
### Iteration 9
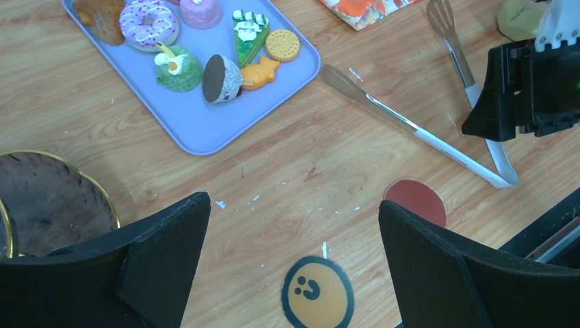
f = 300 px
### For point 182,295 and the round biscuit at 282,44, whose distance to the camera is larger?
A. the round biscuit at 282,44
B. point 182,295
A

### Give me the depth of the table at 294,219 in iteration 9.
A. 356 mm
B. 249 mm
A


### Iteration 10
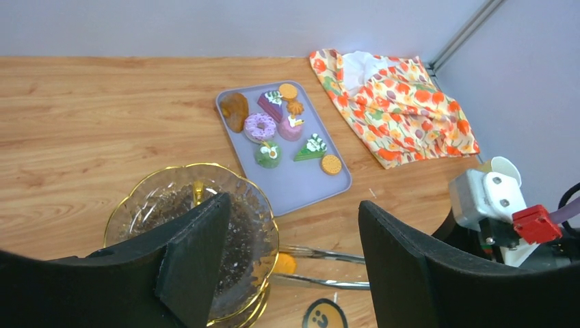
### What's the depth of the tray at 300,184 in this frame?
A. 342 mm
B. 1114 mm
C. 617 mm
C

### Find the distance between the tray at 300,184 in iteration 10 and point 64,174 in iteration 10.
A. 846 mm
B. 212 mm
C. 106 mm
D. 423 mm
D

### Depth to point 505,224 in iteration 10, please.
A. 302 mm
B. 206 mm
B

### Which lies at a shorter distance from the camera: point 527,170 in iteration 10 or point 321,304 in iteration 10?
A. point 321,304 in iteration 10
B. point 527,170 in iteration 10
A

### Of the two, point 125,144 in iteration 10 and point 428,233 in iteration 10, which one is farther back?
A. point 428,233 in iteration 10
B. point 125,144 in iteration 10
A

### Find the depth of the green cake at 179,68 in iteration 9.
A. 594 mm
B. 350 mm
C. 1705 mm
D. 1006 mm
B

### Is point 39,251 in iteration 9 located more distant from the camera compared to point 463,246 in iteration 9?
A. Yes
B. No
A

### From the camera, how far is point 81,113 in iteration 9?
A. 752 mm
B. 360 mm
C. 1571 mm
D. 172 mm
B

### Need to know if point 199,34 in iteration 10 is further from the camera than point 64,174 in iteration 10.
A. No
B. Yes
B

